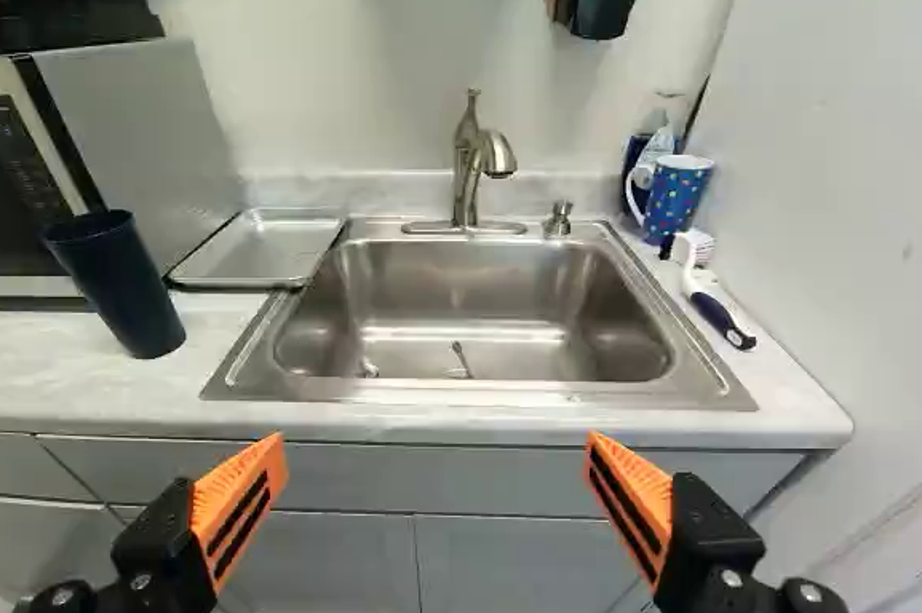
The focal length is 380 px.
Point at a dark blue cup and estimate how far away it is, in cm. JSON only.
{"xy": [119, 284], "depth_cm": 41.9}
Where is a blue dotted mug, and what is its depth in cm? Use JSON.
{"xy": [675, 197], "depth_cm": 64.1}
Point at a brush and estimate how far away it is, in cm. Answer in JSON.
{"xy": [718, 305], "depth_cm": 50.7}
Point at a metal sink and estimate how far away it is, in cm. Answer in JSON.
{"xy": [473, 316], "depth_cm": 83.4}
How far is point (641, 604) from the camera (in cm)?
70.5
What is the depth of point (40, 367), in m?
0.483
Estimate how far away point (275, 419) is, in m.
0.414
